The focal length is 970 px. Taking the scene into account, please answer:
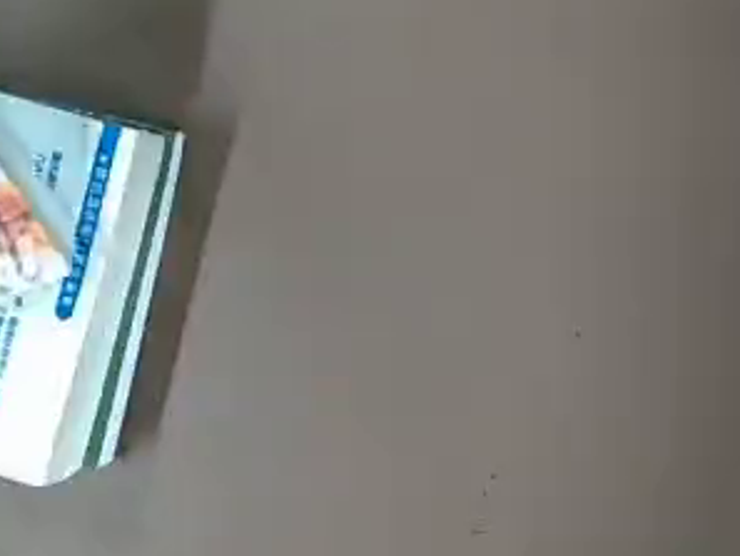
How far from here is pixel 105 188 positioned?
1.471 ft

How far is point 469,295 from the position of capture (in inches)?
18.55

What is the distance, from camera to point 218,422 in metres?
0.493

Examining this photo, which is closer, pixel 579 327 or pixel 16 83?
pixel 579 327

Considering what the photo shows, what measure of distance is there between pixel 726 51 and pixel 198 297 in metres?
0.286

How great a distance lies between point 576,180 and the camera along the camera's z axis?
46.2 centimetres

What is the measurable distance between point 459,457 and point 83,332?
18.5 centimetres

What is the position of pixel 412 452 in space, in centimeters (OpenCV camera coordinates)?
(2.2, 8.6, 47.8)

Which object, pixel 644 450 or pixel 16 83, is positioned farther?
pixel 16 83

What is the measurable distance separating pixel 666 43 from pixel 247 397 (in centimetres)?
26.9

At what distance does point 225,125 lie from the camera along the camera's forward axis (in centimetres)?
48.8

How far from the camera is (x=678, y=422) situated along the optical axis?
45.7 cm

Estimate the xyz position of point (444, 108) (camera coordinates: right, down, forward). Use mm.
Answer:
(37, -83, 471)

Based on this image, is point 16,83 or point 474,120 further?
point 16,83

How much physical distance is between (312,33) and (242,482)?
0.225 m

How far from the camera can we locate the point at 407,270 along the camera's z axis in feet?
1.561

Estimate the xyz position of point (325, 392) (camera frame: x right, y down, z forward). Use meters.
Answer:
(-0.021, 0.056, 0.484)

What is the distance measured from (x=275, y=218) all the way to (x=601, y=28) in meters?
0.185

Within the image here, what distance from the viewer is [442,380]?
1.557ft

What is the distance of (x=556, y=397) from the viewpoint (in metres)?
0.466

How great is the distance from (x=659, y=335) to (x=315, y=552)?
0.659 feet
